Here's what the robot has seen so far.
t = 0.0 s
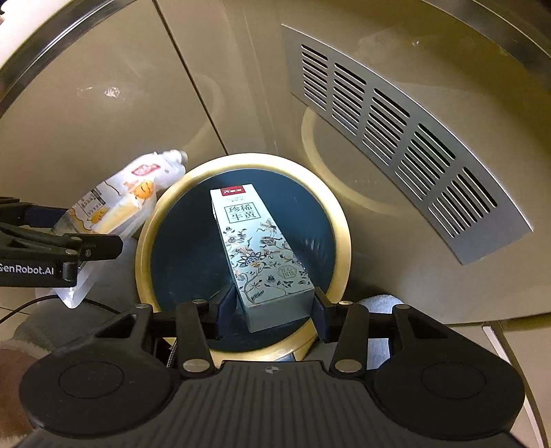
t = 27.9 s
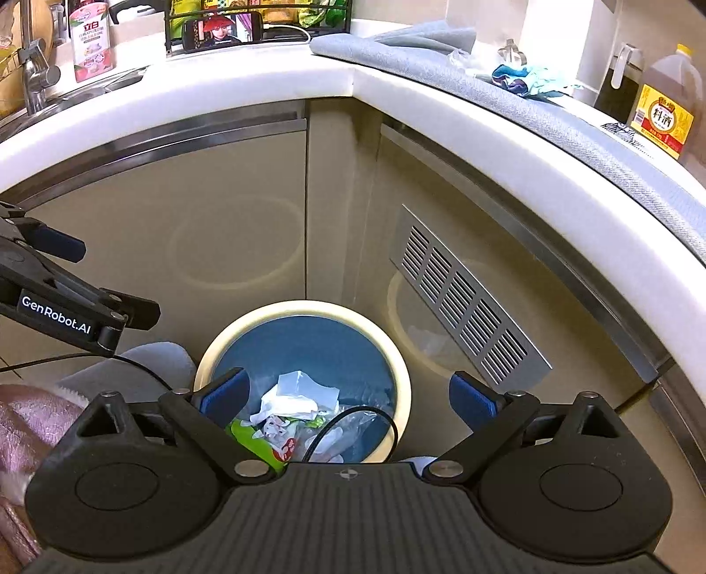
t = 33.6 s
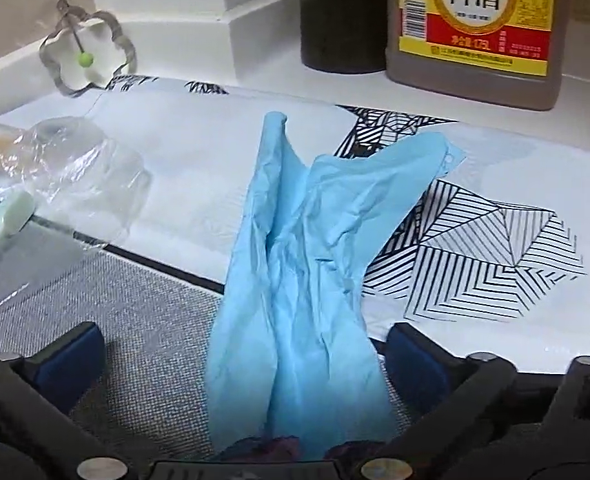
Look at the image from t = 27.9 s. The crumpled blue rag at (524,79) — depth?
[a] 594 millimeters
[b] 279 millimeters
b

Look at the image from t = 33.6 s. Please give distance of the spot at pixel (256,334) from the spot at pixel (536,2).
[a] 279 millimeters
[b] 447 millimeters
a

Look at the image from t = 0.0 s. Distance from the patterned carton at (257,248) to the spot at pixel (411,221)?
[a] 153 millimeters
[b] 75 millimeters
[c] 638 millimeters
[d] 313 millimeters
a

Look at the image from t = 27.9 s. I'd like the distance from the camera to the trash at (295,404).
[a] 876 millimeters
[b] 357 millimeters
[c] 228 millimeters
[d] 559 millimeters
d

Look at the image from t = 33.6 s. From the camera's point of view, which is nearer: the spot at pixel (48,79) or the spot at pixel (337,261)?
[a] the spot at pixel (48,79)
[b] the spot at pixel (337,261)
b

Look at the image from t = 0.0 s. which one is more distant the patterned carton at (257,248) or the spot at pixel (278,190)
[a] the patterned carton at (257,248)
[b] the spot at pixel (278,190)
b

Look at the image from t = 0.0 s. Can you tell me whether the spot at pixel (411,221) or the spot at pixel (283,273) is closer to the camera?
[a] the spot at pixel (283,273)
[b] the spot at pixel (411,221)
a

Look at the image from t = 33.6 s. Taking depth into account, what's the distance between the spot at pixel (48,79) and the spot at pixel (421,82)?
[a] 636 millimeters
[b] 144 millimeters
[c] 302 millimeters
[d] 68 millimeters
c

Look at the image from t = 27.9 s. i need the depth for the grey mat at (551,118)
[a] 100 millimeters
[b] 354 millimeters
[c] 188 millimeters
c

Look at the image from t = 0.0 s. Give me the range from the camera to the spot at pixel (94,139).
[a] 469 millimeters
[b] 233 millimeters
b

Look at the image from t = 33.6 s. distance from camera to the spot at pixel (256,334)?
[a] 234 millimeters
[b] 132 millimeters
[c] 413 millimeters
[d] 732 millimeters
b

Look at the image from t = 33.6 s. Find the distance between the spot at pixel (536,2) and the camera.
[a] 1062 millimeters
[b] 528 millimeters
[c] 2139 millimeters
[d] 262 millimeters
d

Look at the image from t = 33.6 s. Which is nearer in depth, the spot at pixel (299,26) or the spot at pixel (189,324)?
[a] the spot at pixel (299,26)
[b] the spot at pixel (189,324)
b

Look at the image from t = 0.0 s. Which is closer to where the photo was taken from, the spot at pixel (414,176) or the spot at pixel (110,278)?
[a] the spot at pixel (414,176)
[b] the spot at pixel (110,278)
a

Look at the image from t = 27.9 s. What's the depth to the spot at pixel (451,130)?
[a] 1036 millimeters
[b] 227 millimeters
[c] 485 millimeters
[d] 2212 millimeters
b

